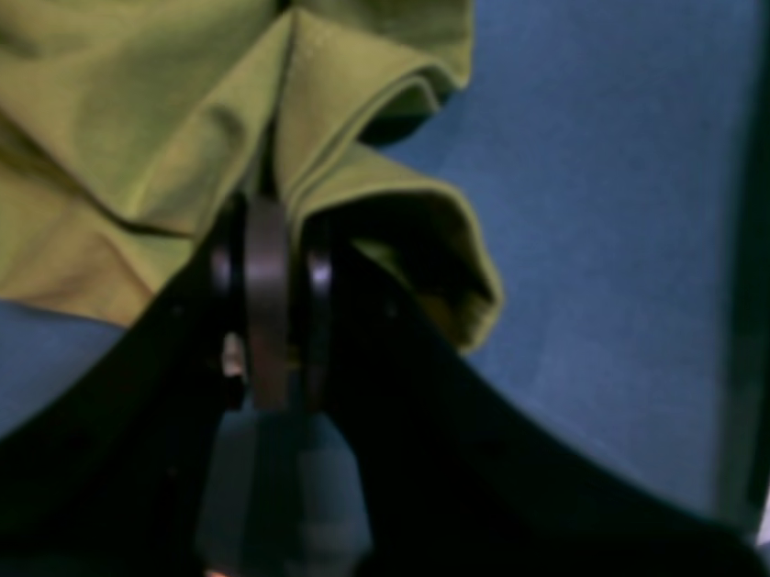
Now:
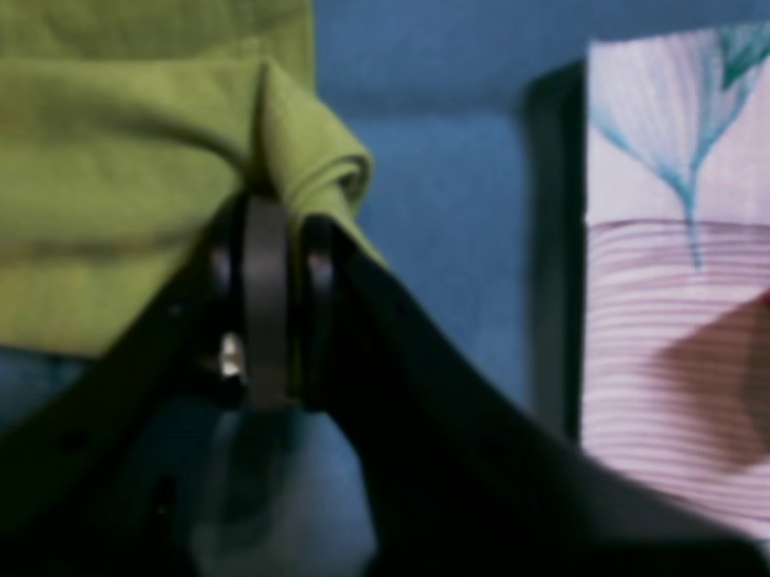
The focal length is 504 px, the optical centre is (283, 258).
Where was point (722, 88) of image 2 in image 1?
out of view
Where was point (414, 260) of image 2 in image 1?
[586, 117]
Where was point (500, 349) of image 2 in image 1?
[692, 231]
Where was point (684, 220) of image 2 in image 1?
out of view
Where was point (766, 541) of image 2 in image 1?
out of view
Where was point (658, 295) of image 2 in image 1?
out of view
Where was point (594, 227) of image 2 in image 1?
out of view
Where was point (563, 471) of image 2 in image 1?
on the gripper
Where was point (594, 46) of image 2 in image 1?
out of view
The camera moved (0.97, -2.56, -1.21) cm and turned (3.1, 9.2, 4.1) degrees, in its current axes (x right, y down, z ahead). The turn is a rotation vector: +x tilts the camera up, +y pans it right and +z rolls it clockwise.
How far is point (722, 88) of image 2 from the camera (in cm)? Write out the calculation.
In image 1: out of view, so can't triangulate
Depth ~ 9.9 cm
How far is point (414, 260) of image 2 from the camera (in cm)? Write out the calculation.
In image 1: (586, 117)
Lens distortion: small
With the camera's turn undone = (586, 117) rotated by (-3.1, -9.2, -4.1) degrees = (473, 139)
Disparity in y = 139 - 260 = -121 px
Pixels from centre = 139 - 258 = -119 px
Depth = (focal length * move down - pixels from centre * move ahead) / disparity = (504 * (-2.56) - (-119) * (-1.21)) / (-121) = (-1290.24 - 143.99) / (-121) = -1434.23 / (-121) = 11.9 cm
